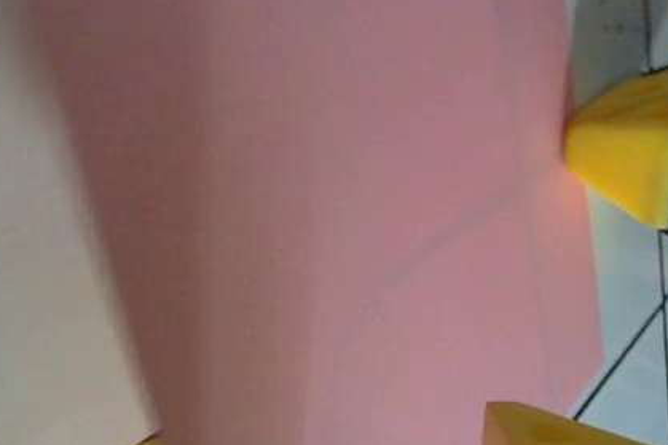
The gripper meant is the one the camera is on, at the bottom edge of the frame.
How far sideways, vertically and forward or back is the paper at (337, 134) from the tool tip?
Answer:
Left: 1.1 cm, up: 2.5 cm, forward: 5.7 cm.
